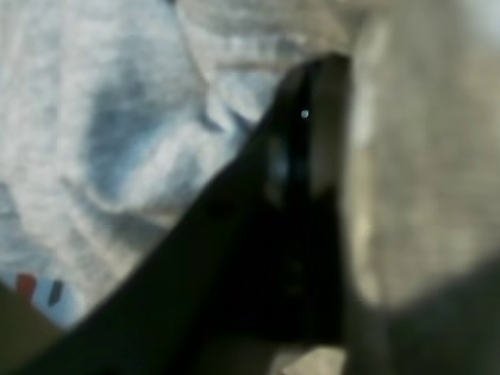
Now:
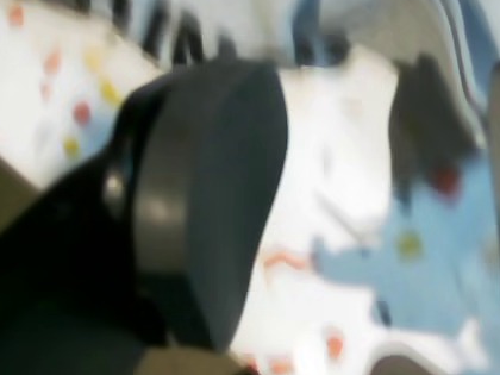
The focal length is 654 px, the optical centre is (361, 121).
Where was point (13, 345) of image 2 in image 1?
on the gripper
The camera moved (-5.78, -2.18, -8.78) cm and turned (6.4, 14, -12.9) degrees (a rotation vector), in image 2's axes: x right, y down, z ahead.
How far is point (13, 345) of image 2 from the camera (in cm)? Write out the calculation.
In image 1: it moves with the camera, so can't triangulate
Estimated depth: about 6.3 cm
